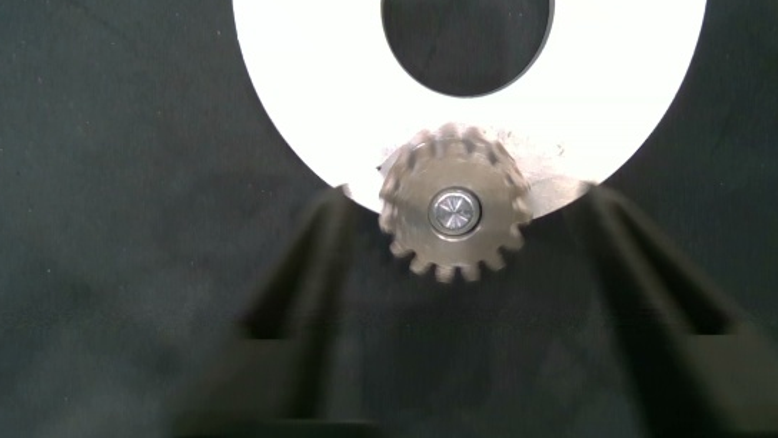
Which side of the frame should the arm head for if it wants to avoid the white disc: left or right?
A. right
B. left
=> B
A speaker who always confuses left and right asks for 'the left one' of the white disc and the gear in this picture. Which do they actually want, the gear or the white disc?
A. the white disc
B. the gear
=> A
